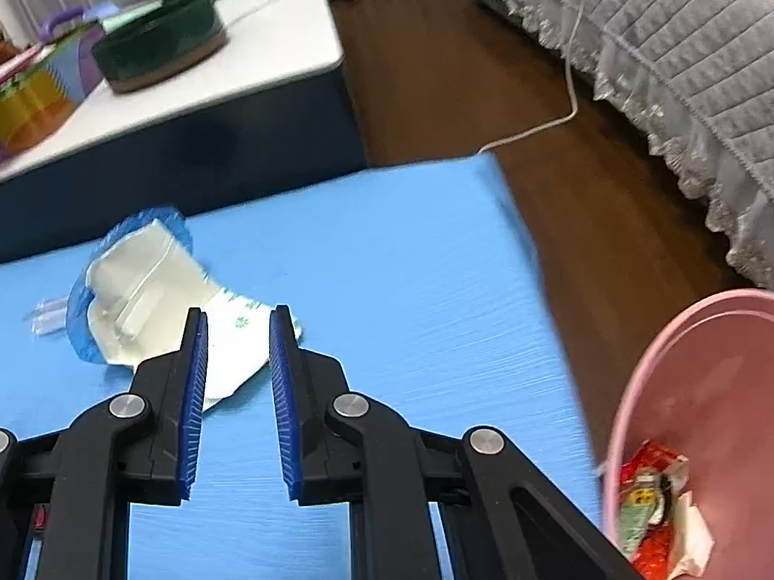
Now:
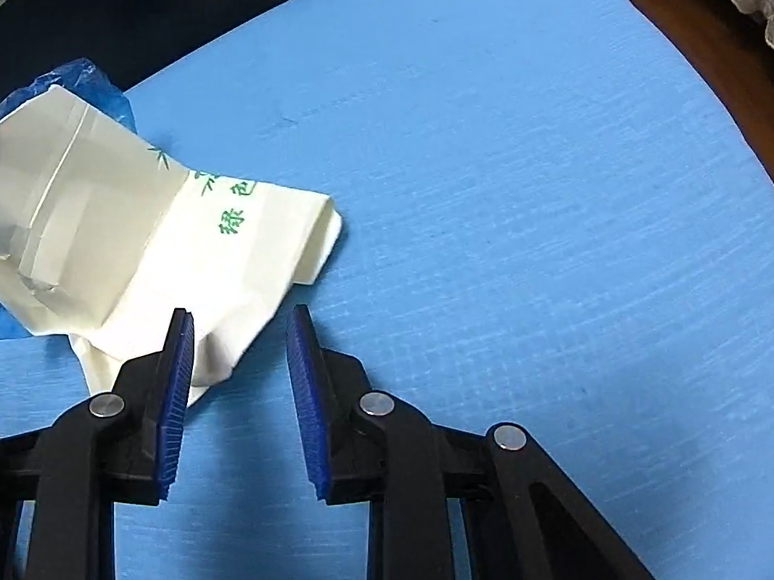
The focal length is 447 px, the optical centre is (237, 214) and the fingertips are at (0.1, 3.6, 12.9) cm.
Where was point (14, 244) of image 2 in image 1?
[115, 307]
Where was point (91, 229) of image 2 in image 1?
[161, 309]
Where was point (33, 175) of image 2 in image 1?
[137, 272]
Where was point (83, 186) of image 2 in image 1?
[161, 285]
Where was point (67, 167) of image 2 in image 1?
[156, 272]
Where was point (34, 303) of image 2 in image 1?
[115, 343]
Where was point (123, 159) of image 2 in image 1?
[185, 274]
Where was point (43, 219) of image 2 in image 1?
[136, 297]
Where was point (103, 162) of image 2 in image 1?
[174, 273]
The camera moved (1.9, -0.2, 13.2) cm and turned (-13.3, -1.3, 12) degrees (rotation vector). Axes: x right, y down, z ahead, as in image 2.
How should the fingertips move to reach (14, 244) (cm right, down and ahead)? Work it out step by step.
Match in image 1: (115, 307)
Lens distortion: too large to triangulate
Estimated depth ≈ 14.8 cm
Right of the camera ≈ -8.1 cm
Down from the camera ≈ 1.1 cm
Offset = (right, down, depth) − fingertips = (-8.1, 1.1, 14.8) − (0.1, 3.6, 12.9) = (-8.2, -2.5, 1.9) cm
Between the fingers? no
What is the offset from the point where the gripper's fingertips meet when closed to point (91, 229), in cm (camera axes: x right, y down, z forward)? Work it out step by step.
Match in image 1: (161, 309)
Lens distortion: small
Without the rotation = (161, 309) rotated by (13.3, 1.3, -12) degrees = (183, 217)
Disparity in x = 183 − 91 = 92 px
Pixels from centre = 183 − 237 = -54 px
Depth = (focal length × move right − pixels from centre × move ahead) / disparity = (447 × 1.9 − (-54) × 13.2) / 92 = (849.3 − (-712.8)) / 92 = 1562.1 / 92 = 17.0 cm
Right of the camera ≈ -5.7 cm
Down from the camera ≈ 0.6 cm
Offset = (right, down, depth) − fingertips = (-5.7, 0.6, 17.0) − (0.1, 3.6, 12.9) = (-5.8, -3.0, 4.1) cm
Between the fingers? no
